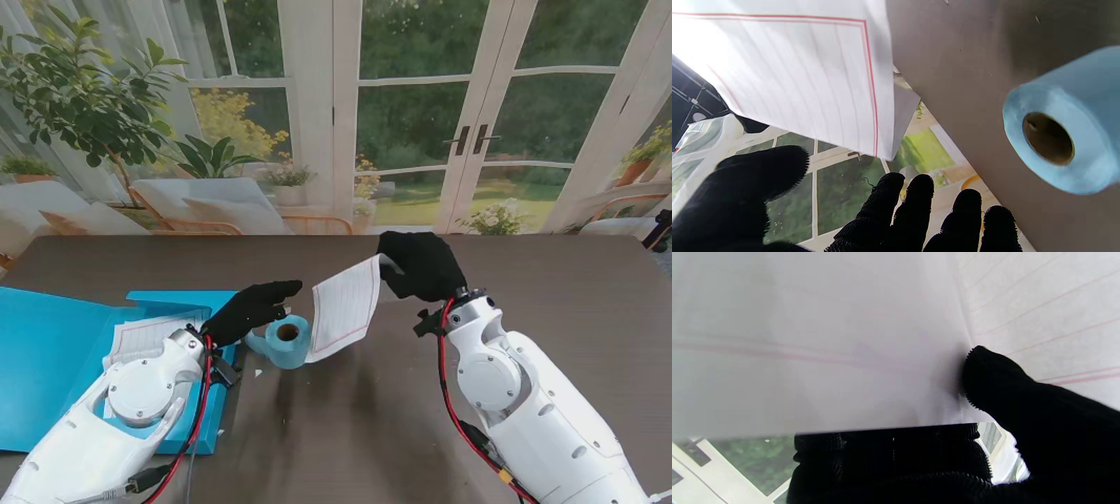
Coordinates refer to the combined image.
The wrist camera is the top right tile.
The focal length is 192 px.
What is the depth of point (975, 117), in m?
0.369
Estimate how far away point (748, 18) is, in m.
0.130
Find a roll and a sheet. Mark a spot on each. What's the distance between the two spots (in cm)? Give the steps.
Roll: at (1064, 122), depth ≈ 11.8 cm
Sheet: at (804, 80), depth ≈ 15.9 cm
Offset across the image ≈ 18.3 cm
Depth offset = 15.9 − 11.8 = 4.1 cm
Straight-line distance = √(offset across the image² + depth offset²) = √(18.3² + 4.1²) = 18.8 cm
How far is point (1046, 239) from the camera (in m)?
0.307
